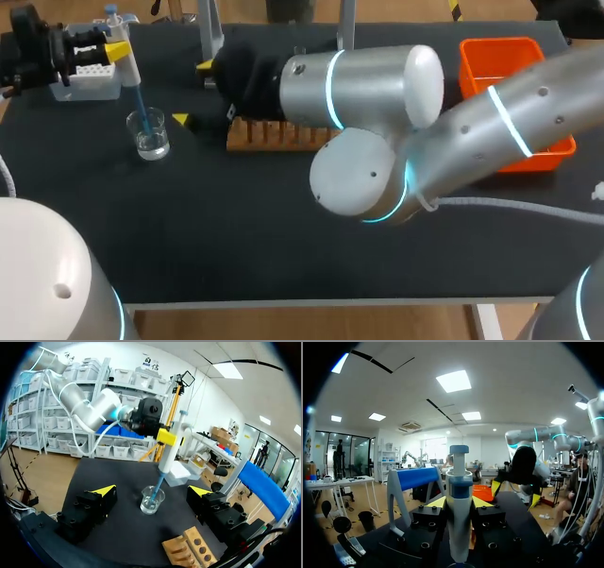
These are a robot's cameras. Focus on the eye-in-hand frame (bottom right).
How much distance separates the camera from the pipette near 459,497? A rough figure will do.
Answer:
Looks like 9cm.
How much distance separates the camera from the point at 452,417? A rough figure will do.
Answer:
Looks like 349cm.
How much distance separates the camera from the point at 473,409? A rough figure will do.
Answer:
Looks like 288cm.
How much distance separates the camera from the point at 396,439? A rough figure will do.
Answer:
Looks like 451cm.
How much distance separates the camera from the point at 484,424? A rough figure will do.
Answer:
Looks like 390cm.
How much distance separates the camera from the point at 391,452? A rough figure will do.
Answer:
Looks like 400cm.
